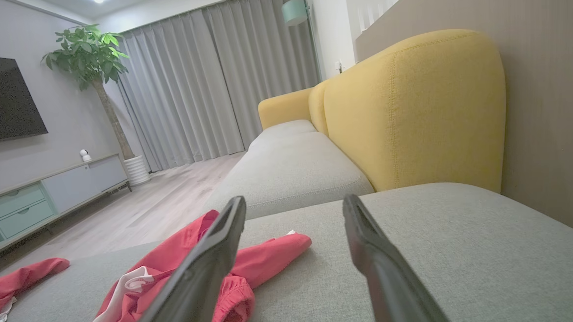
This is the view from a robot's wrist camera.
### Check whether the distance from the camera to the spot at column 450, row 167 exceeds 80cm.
no

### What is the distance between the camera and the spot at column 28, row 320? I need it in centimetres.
34.0cm

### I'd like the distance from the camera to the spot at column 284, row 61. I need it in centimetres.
380.2cm

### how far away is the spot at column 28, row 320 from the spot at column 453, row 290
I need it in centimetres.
60.7cm

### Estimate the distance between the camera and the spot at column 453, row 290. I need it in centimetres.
23.7cm

